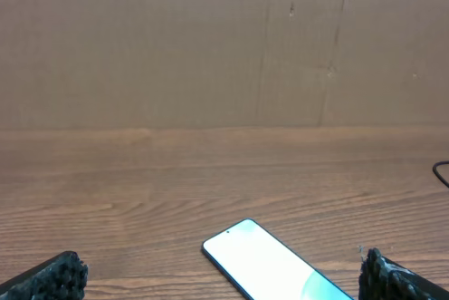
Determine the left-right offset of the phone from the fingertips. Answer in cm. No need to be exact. Something like 7 cm to the right.
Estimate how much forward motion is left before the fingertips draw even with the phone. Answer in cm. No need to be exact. 12 cm more.
